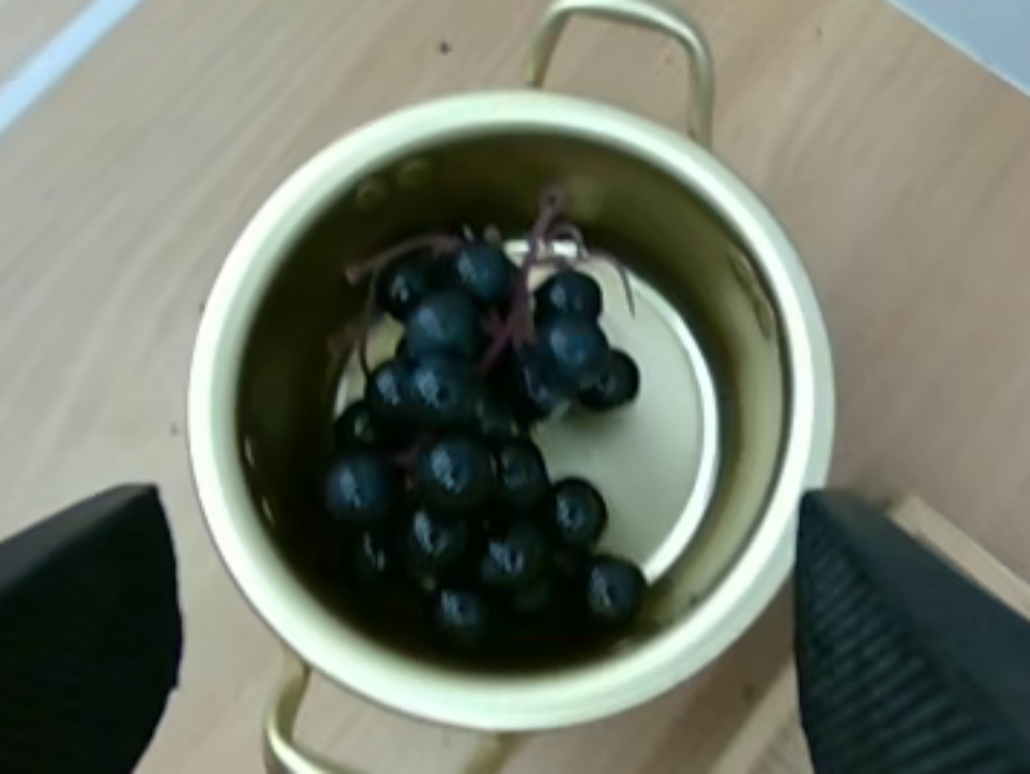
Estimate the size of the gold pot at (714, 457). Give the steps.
Real span ≈ 16.6 cm
Edges: (231, 572), (787, 242)
Span in pixels = √((787 − 231)² + (572 − 242)²) = 647 px
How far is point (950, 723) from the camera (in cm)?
7.5
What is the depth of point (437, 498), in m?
0.292
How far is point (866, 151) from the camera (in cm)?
39.4
